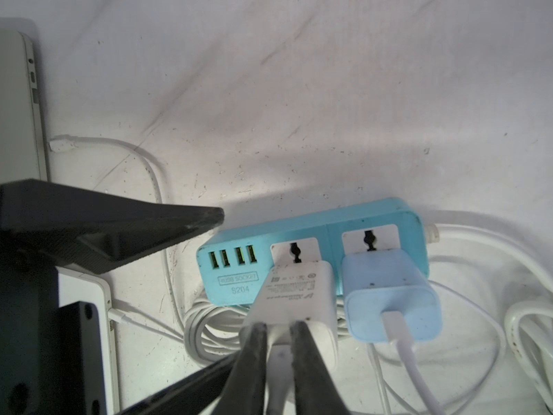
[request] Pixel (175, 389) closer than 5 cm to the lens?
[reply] Nope.
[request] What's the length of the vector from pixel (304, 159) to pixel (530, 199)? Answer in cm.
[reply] It comes to 15 cm.
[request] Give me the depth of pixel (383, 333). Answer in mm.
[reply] Close to 120 mm.
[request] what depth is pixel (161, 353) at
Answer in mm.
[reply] I'd estimate 253 mm.
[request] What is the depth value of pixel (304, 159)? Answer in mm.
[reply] It's about 177 mm away.
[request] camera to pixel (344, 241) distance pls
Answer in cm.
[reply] Estimated at 15 cm.
